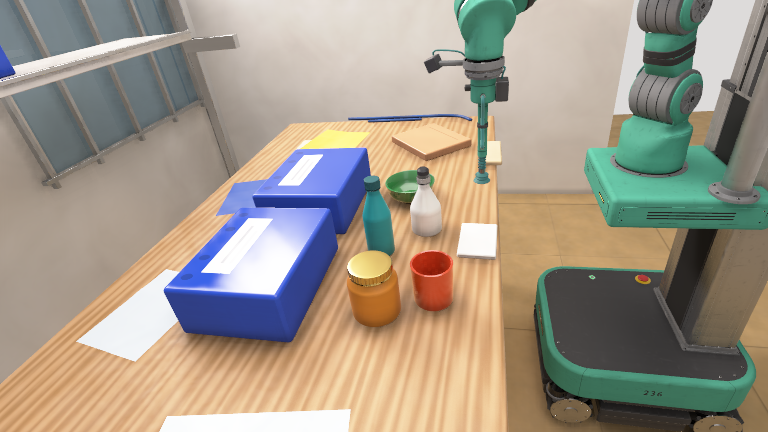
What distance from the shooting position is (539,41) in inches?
82.75

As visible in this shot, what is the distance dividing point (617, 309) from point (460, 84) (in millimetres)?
1438

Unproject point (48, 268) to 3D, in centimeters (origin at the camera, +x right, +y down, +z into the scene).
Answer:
(-141.4, 22.1, 174.2)

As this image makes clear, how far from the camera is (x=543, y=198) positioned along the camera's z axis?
8.190ft

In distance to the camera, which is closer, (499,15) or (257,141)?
(499,15)

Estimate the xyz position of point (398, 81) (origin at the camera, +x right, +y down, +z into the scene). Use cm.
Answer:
(8.3, -76.7, 235.6)

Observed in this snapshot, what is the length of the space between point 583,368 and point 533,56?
1.598m

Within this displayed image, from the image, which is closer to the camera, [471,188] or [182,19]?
[471,188]

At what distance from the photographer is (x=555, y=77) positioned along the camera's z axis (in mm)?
2177

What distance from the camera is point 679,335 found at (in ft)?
4.075

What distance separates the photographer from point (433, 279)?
0.699m

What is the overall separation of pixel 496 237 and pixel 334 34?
182.3 cm

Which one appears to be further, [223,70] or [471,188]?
[223,70]

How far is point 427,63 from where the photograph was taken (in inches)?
28.90

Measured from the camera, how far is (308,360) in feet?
2.239

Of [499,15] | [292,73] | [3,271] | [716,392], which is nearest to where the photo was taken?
[499,15]

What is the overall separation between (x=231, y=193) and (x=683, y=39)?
1193mm

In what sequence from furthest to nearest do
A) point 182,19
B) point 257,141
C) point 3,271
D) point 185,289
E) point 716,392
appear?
1. point 257,141
2. point 182,19
3. point 3,271
4. point 716,392
5. point 185,289

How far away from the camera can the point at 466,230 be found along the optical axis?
92.8cm

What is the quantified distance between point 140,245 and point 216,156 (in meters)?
0.851

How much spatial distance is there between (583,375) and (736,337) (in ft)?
1.408

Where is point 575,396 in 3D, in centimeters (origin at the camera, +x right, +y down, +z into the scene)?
(59.9, 56.5, 129.3)

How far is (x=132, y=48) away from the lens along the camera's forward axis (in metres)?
1.372
